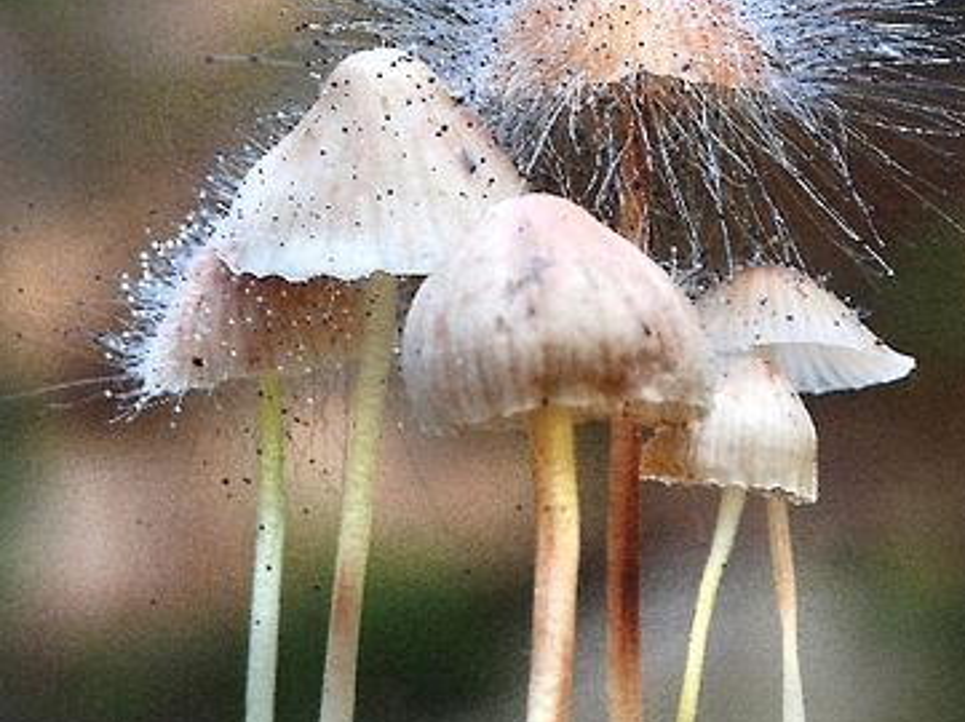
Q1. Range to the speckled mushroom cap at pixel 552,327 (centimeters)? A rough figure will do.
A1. It's 13 cm away.

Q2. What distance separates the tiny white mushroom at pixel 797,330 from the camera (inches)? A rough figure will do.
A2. Roughly 6 in from the viewpoint.

